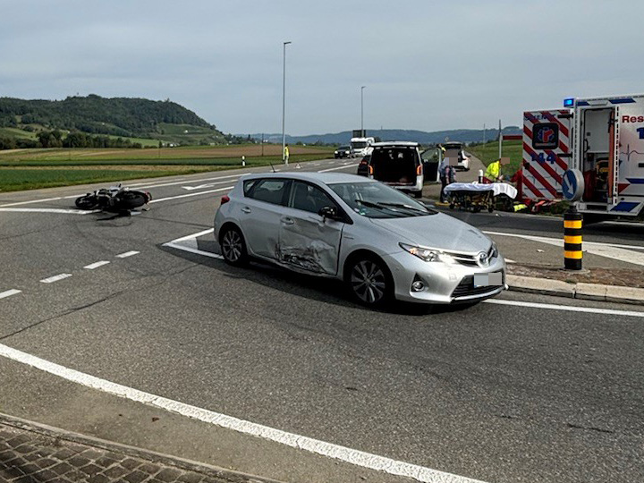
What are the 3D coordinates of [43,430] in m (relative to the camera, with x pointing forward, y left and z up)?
(4.33, 1.73, -1.18)

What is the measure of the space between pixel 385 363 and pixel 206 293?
3.35 metres

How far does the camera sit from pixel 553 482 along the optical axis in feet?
12.6

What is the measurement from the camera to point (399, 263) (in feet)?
24.6

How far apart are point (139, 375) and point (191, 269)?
4550 mm

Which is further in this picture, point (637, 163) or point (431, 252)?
point (637, 163)

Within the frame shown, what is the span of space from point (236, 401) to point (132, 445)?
96cm

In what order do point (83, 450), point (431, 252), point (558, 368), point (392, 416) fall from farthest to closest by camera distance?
point (431, 252) > point (558, 368) > point (392, 416) > point (83, 450)

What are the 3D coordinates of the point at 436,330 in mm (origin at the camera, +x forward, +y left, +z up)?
(6937, -1161, -899)

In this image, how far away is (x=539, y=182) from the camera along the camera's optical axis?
1696cm

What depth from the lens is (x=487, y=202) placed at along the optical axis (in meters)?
18.5

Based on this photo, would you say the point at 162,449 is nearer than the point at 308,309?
Yes

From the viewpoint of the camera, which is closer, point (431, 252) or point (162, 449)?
point (162, 449)

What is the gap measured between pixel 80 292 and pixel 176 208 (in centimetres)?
1035

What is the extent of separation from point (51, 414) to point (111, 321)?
2.49 metres

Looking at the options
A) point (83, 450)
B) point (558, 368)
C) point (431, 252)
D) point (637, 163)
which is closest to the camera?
point (83, 450)

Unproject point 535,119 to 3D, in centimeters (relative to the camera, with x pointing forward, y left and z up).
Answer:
(1657, -517, 296)

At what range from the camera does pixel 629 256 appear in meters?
11.4

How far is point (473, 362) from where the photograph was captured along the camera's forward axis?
19.5ft

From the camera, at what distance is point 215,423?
4677mm

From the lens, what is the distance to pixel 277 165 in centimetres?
5361

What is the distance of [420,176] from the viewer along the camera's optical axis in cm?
2188

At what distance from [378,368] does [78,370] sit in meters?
2.49
